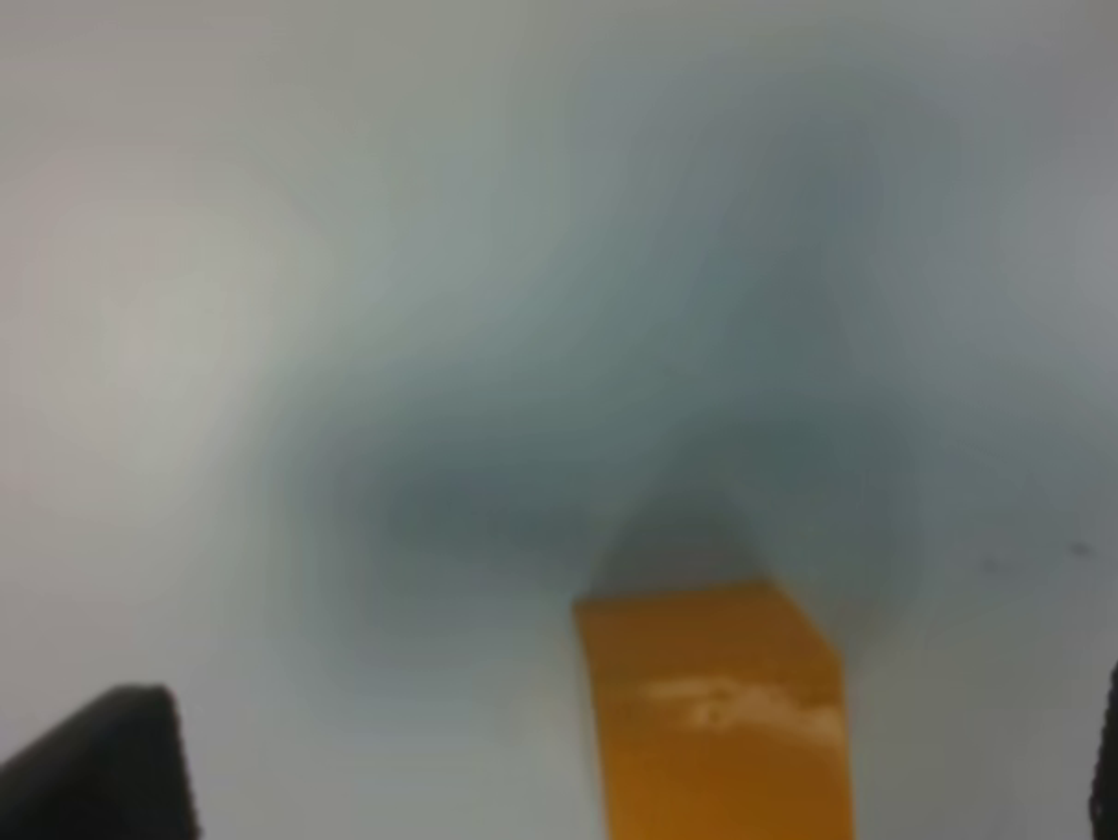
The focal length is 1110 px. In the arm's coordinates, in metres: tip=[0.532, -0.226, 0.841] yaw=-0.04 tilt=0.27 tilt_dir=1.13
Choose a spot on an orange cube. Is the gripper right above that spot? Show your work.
Orange cube: pixel (720, 726)
Going straight down, the gripper lands at: (558, 547)
Offset right in the image: about 0.022 m
Offset up in the image: about -0.019 m
Image right, in the arm's axes = (cos(yaw), sin(yaw)) = (cos(-0.04), sin(-0.04)) = (0.999, -0.040)
Image up, in the arm's axes = (-sin(yaw), cos(yaw)) = (0.040, 0.999)
Move = offset right * image right + offset up * image up = 0.022 * (0.999, -0.040) + (-0.019) * (0.040, 0.999) = (0.021, -0.020) m
Goal = tip + move = (0.532, -0.226) + (0.021, -0.020) = (0.553, -0.246) m
Distance to move = sqrt(0.021^2 + (-0.020)^2) = 0.029 m
Lined up (within 0.02 m)? 0.029 >= 0.02, so no
